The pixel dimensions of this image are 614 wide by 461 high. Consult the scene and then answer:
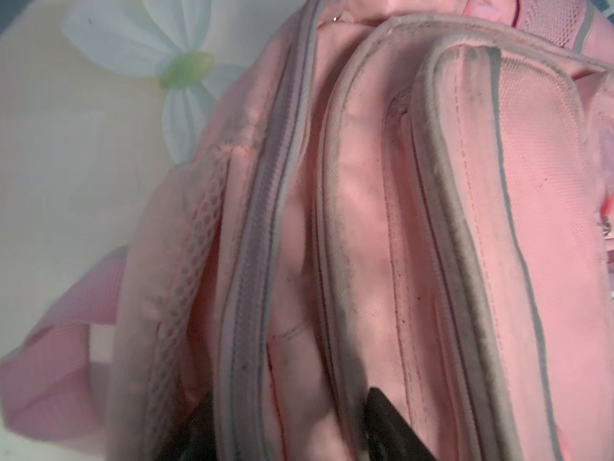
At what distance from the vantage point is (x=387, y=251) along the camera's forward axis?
9.7 centimetres

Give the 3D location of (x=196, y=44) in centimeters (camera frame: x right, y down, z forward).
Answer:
(-5.7, -8.8, 13.5)

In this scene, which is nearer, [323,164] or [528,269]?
[323,164]

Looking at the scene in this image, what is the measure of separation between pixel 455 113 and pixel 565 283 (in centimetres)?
9.6

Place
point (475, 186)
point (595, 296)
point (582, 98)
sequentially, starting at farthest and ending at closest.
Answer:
point (582, 98), point (595, 296), point (475, 186)

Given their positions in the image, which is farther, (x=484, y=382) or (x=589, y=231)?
(x=589, y=231)

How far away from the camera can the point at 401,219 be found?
100 millimetres

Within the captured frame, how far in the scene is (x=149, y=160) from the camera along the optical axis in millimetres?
116

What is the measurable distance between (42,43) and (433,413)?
20.6 cm

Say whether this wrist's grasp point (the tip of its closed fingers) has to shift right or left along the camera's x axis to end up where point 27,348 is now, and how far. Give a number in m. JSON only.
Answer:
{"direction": "left", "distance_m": 0.092}

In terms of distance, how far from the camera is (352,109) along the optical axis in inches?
4.06

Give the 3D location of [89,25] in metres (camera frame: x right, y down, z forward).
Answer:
(-0.097, -0.085, 0.115)

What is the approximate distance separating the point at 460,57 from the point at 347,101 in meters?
0.053

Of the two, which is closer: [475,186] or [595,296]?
[475,186]

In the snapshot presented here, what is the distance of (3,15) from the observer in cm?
10.2

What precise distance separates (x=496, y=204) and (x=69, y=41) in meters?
0.191

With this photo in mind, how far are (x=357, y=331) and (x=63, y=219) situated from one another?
12.1 cm

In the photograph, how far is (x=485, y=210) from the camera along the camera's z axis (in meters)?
0.108

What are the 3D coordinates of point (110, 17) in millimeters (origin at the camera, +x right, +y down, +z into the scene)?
(-90, -91, 120)

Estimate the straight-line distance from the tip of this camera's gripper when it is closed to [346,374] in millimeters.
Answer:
25

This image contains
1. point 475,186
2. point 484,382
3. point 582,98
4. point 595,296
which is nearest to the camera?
point 484,382

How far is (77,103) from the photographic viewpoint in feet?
0.353

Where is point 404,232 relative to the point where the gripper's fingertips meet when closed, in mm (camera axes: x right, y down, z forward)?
(43, -57, 10)

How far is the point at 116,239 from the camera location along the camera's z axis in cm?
10.5

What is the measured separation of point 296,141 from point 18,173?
109 mm

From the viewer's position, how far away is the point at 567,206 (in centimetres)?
13.9

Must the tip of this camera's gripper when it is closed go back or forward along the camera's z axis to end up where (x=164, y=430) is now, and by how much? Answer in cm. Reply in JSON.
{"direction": "back", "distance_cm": 2.8}
